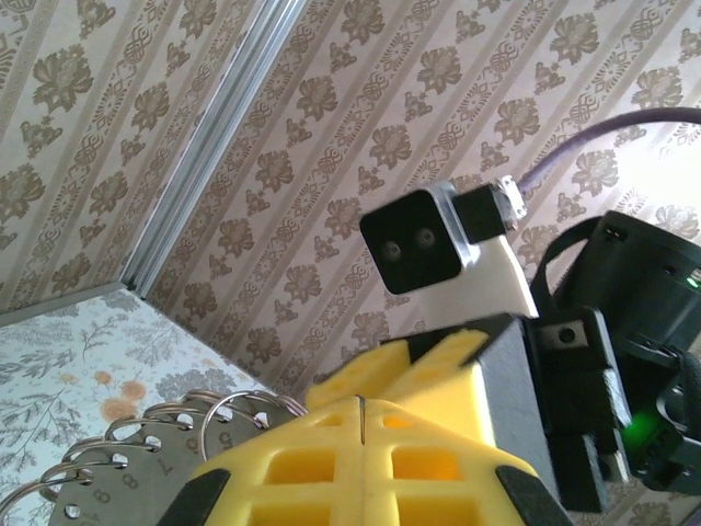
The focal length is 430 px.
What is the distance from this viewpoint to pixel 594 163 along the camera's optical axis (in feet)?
2.083

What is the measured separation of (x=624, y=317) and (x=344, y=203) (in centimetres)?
53.6

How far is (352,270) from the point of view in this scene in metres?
0.717

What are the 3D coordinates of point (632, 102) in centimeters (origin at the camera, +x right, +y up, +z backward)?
(40.5, 23.4, -61.4)

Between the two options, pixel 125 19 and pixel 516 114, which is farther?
pixel 516 114

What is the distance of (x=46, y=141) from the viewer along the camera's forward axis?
44.6cm

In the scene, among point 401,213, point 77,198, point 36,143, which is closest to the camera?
point 401,213

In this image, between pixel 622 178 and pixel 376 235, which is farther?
pixel 622 178

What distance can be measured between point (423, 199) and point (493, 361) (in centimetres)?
8.0

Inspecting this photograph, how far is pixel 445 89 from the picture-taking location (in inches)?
25.57

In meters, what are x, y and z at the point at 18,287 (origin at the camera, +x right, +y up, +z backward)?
(-0.427, -0.030, -0.536)

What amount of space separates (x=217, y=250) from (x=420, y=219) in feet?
2.060

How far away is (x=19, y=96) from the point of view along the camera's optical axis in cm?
39.2

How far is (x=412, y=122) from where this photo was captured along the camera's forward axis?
66.5cm

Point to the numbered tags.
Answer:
(115,488)

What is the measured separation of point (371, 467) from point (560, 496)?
0.113m

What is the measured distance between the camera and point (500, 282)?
0.605 feet

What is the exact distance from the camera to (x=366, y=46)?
0.656 meters
